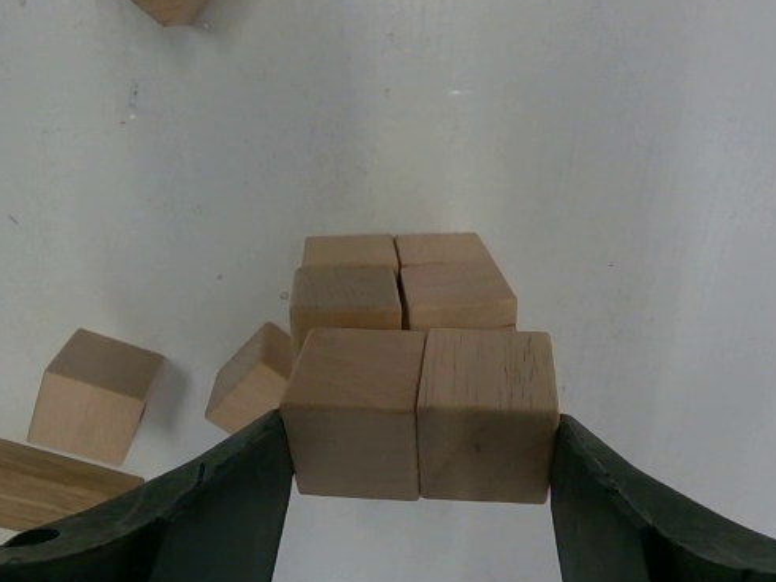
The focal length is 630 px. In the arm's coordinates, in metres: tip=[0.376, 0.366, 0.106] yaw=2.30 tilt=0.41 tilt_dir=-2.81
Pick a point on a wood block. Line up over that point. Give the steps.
Wood block: pixel (487, 413)
Where the gripper would land: (420, 423)
Offset right in the picture: about 0.013 m
Offset up in the picture: about 0.011 m
Picture right, in the arm's axes = (cos(yaw), sin(yaw)) = (cos(2.30), sin(2.30)) = (-0.666, 0.746)
Picture up, in the arm's axes = (-sin(yaw), cos(yaw)) = (-0.746, -0.666)
Move = offset right * picture right + offset up * picture up = 0.013 * (-0.666, 0.746) + 0.011 * (-0.746, -0.666) = (-0.017, 0.002) m
Goal = tip + move = (0.376, 0.366) + (-0.017, 0.002) = (0.359, 0.368) m
Length of the move = sqrt((-0.017)^2 + 0.002^2) = 0.017 m
Lined up before moving (within 0.02 m)? 0.017 < 0.02, so yes
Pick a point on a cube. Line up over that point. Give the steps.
Cube: pixel (97, 384)
Where the gripper would land: (420, 423)
Offset right in the picture: about -0.097 m
Offset up in the picture: about -0.017 m, ignoring height (the point only appears above the landing spot because of the viewpoint)
Picture right, in the arm's axes = (cos(yaw), sin(yaw)) = (cos(2.30), sin(2.30)) = (-0.666, 0.746)
Picture up, in the arm's axes = (-sin(yaw), cos(yaw)) = (-0.746, -0.666)
Move = offset right * picture right + offset up * picture up = -0.097 * (-0.666, 0.746) + (-0.017) * (-0.746, -0.666) = (0.077, -0.061) m
Goal = tip + move = (0.376, 0.366) + (0.077, -0.061) = (0.453, 0.305) m
Length of the move = sqrt(0.077^2 + (-0.061)^2) = 0.098 m
Lined up before moving (within 0.02 m)? 0.098 >= 0.02, so no
